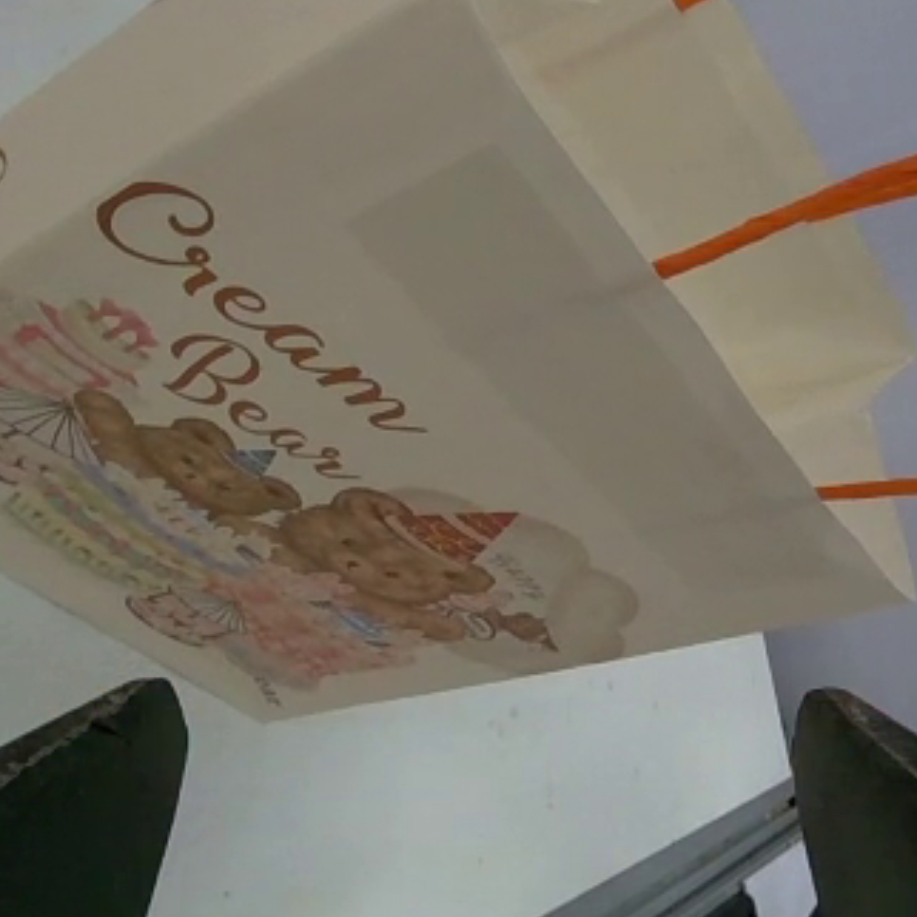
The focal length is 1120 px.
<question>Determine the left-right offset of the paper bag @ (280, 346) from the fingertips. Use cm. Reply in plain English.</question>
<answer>Relative to the jaws, the side-to-side position of the paper bag @ (280, 346) is 5.0 cm left.</answer>
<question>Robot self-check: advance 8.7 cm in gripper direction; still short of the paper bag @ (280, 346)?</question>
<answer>yes</answer>
